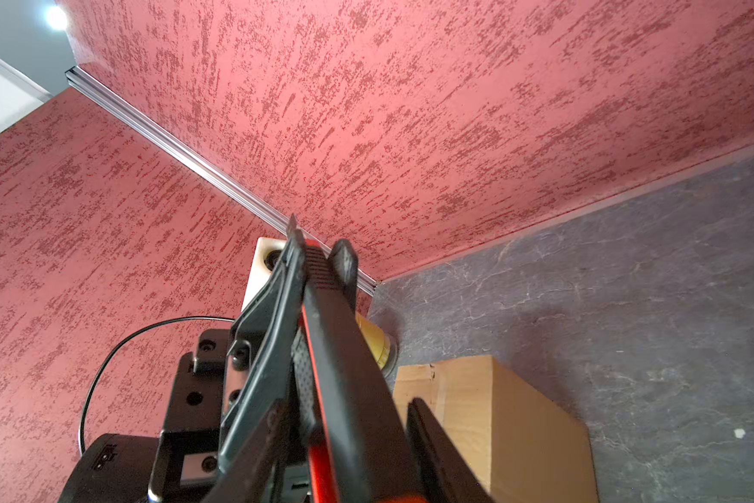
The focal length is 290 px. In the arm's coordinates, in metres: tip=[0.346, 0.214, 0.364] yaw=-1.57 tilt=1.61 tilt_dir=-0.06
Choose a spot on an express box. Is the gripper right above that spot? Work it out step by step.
Express box: pixel (493, 424)
Where the gripper would land: below the picture
Error right in the picture: about -0.031 m
Error up in the picture: about 0.100 m
Picture right, in the arm's axes = (cos(yaw), sin(yaw)) = (cos(-1.57), sin(-1.57)) = (0.001, -1.000)
Picture up, in the arm's axes = (-sin(yaw), cos(yaw)) = (1.000, 0.001)
Move = error right * picture right + error up * picture up = -0.031 * (0.001, -1.000) + 0.100 * (1.000, 0.001) = (0.100, 0.031) m
Target = tip + move = (0.346, 0.214) + (0.100, 0.031) = (0.446, 0.245) m
Distance to move = sqrt(0.100^2 + 0.031^2) = 0.105 m
Lined up (within 0.02 m)? 0.105 >= 0.02, so no
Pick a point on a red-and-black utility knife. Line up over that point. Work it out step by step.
Red-and-black utility knife: pixel (337, 357)
Where the gripper would land: below the picture
Error right in the picture: about 0.026 m
Error up in the picture: about -0.010 m (as if seen from straight overhead; perspective puts the point's pixel above the landing spot)
Picture right, in the arm's axes = (cos(yaw), sin(yaw)) = (cos(-1.57), sin(-1.57)) = (0.001, -1.000)
Picture up, in the arm's axes = (-sin(yaw), cos(yaw)) = (1.000, 0.001)
Move = error right * picture right + error up * picture up = 0.026 * (0.001, -1.000) + (-0.010) * (1.000, 0.001) = (-0.010, -0.026) m
Target = tip + move = (0.346, 0.214) + (-0.010, -0.026) = (0.336, 0.188) m
Distance to move = sqrt((-0.010)^2 + (-0.026)^2) = 0.028 m
Already lined up (within 0.02 m)? 0.028 >= 0.02, so no
